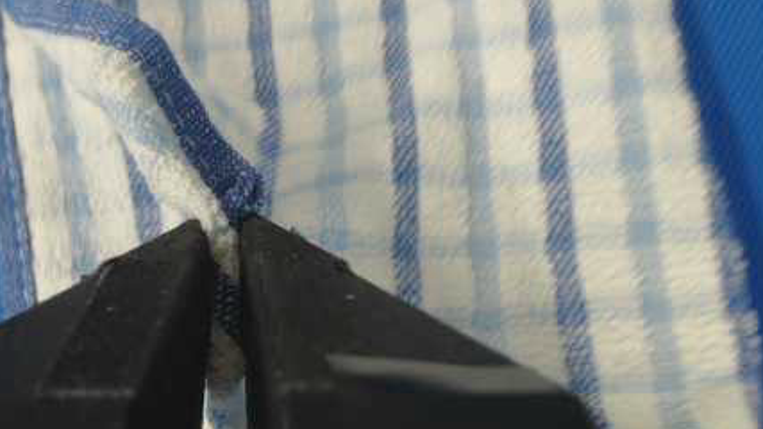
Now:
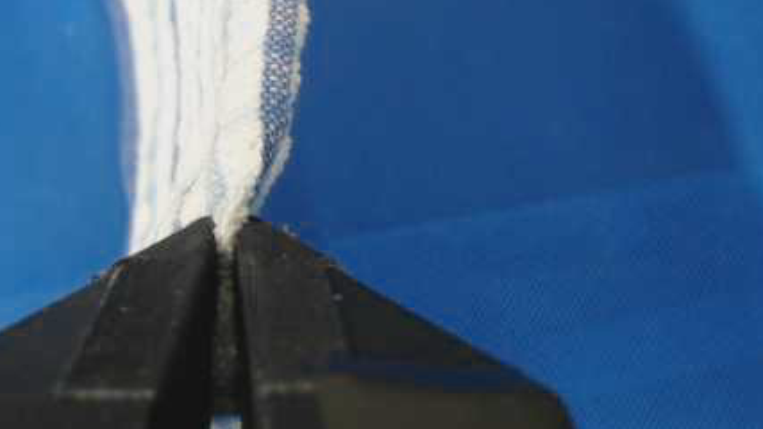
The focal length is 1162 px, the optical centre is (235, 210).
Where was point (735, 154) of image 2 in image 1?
out of view
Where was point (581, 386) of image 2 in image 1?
out of view
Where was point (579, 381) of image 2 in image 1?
out of view
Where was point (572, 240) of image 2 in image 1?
out of view
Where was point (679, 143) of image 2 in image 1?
out of view
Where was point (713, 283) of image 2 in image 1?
out of view
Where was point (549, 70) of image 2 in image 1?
out of view
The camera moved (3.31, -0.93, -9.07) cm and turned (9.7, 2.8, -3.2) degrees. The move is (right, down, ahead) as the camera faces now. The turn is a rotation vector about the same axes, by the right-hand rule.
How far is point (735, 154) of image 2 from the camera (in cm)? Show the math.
Same point in image 1: out of view, so can't triangulate
Estimated depth ≈ 30.5 cm
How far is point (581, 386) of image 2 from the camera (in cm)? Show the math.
Same point in image 1: out of view, so can't triangulate
Estimated depth ≈ 28.5 cm
